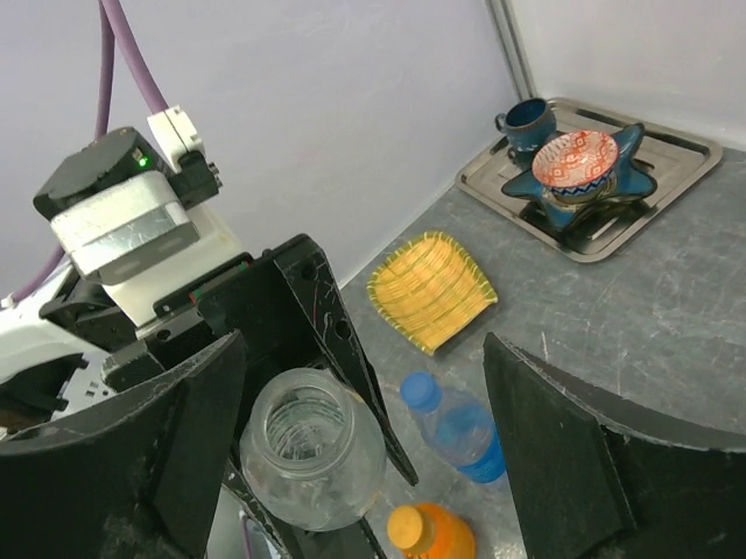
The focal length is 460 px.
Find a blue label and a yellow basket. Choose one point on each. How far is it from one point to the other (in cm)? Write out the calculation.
Blue label: at (487, 468), depth ≈ 45.9 cm
Yellow basket: at (428, 290), depth ≈ 73.4 cm
Difference across the image ≈ 17.6 cm
Depth difference = 73.4 - 45.9 = 27.5 cm
Total distance = √(difference across the image² + depth difference²) = √(17.6² + 27.5²) = 32.6 cm
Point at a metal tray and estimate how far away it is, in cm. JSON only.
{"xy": [677, 157], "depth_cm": 65.2}
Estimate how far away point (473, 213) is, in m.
0.796
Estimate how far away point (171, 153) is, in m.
0.172
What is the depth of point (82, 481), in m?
0.064
